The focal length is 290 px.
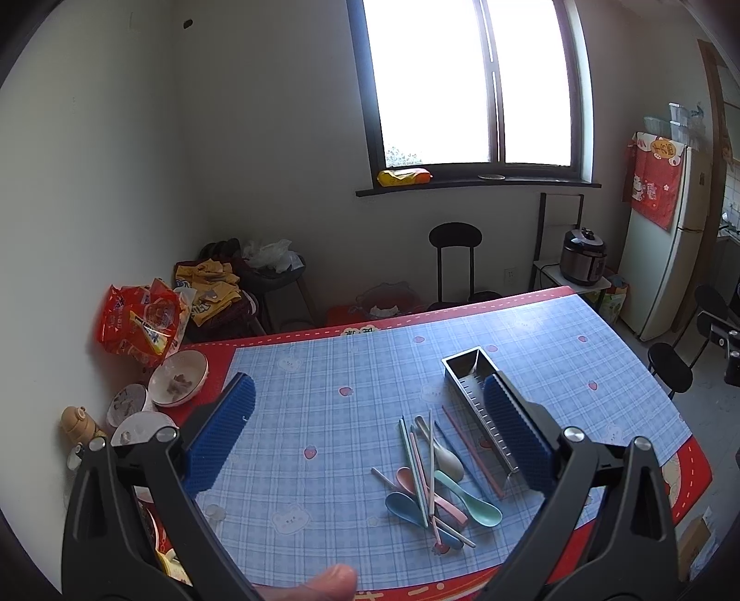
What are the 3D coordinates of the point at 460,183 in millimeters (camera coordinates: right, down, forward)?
(443, -556, 1272)

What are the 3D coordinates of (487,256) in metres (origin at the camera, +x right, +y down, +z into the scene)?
(0.669, -0.232, 1.524)

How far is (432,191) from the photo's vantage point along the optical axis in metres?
1.301

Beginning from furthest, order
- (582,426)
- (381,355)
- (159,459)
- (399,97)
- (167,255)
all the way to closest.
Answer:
(399,97), (167,255), (381,355), (582,426), (159,459)

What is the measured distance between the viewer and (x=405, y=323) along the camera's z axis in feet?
2.489

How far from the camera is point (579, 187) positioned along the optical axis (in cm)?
132.7

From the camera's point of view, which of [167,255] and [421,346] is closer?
[421,346]

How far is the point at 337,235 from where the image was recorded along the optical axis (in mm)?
1371

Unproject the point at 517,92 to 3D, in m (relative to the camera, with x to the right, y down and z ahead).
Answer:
(0.832, -1.159, 1.139)

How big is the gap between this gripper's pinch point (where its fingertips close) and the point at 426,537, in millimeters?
387

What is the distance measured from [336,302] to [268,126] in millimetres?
979

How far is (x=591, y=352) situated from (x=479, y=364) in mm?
317

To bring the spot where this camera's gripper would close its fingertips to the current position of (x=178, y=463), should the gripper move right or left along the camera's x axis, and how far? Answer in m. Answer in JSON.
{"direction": "left", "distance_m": 0.055}

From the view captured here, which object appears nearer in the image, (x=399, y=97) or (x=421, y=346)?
(x=421, y=346)

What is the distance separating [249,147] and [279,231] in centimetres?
44.4

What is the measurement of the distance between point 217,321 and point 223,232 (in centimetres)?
63.5

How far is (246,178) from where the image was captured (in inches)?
46.08

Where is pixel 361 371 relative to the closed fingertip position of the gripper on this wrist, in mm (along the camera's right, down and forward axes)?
(-18, 133, 505)

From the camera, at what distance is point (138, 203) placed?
0.713 m

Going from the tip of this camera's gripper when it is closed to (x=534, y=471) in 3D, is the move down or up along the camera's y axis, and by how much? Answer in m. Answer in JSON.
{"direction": "down", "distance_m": 0.018}

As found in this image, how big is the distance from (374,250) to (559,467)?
1.403 m

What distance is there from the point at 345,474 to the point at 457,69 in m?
1.685

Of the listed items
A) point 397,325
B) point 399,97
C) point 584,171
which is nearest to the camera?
point 397,325

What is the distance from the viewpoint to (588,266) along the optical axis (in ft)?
3.896

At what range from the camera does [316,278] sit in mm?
1469

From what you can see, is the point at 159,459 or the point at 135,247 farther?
the point at 135,247

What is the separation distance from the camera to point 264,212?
1.267 m
